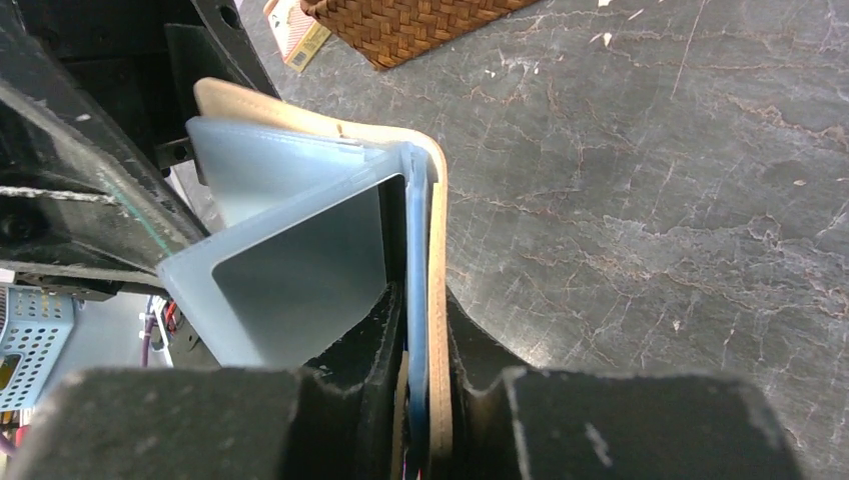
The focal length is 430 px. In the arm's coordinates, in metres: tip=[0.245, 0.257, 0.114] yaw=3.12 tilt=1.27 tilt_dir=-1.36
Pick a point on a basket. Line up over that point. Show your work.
Basket: pixel (393, 29)
Going straight down, the gripper lands at: (417, 289)
Offset right in the image ≈ -0.072 m
Offset up in the image ≈ 0.205 m
Image right, in the arm's axes = (cos(yaw), sin(yaw)) = (cos(3.12), sin(3.12)) = (-1.000, 0.022)
Image up, in the arm's axes = (-sin(yaw), cos(yaw)) = (-0.022, -1.000)
Move = offset right × image right + offset up × image up = -0.072 × (-1.000, 0.022) + 0.205 × (-0.022, -1.000) = (0.067, -0.207) m
Target = tip + move = (0.245, 0.257) + (0.067, -0.207) = (0.312, 0.050) m
Length of the move = √(0.067² + (-0.207)²) = 0.218 m
Lined up before the move (within 0.02 m)? 0.218 ≥ 0.02, so no
